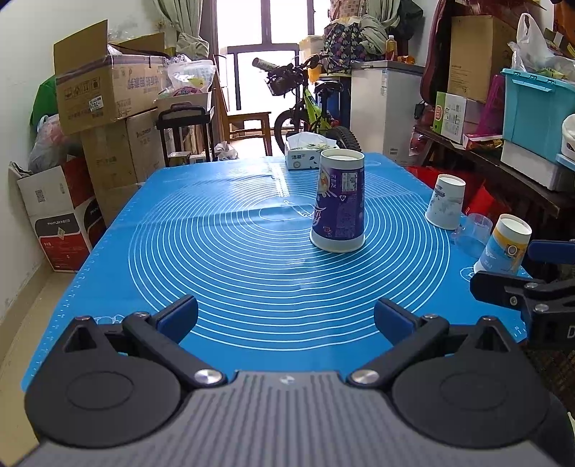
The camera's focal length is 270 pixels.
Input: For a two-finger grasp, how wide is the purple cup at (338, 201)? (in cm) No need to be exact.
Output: I'd put it at 6 cm.
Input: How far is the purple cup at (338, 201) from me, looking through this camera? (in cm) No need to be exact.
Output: The depth is 33 cm.
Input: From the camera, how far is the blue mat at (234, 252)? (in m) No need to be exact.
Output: The camera is 0.37 m from the blue mat at (234, 252).
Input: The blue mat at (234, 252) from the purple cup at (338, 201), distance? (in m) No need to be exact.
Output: roughly 0.16 m
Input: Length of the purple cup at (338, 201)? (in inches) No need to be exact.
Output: That's around 6 in.
